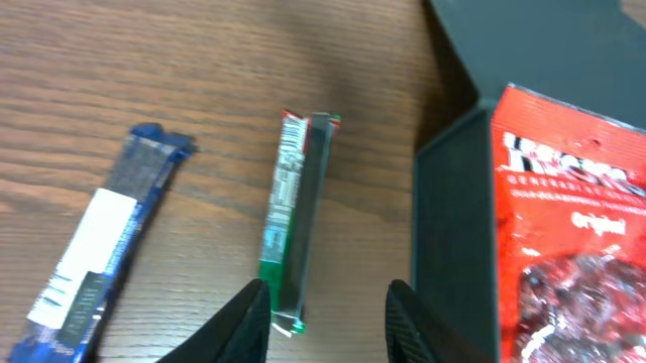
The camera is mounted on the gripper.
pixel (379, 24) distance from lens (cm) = 25.5
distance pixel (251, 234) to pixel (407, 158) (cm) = 11.9
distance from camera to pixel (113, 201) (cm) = 17.8
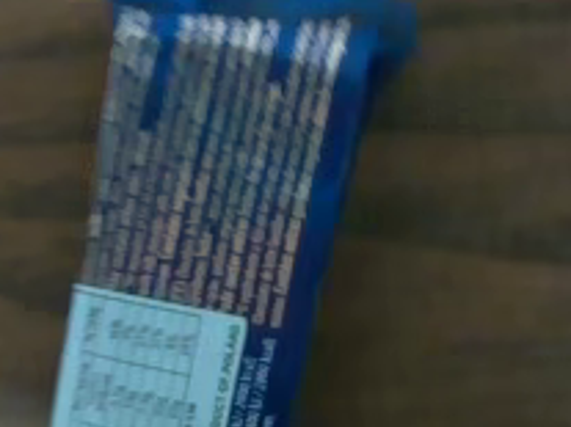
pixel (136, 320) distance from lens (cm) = 10.9
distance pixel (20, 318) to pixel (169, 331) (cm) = 3.3
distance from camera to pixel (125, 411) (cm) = 10.8
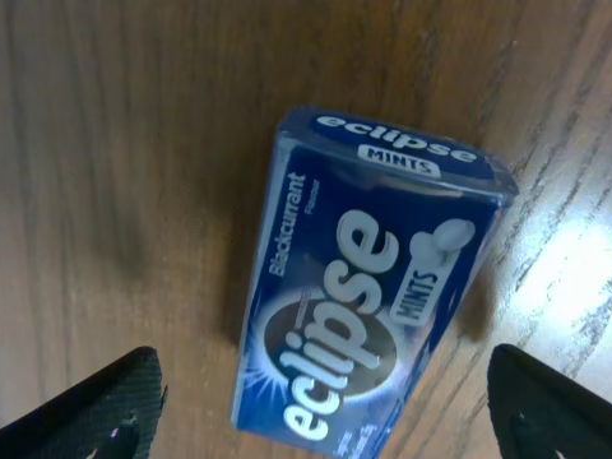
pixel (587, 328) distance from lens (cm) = 9.4
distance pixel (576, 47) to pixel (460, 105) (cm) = 2.0
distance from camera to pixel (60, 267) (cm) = 11.7
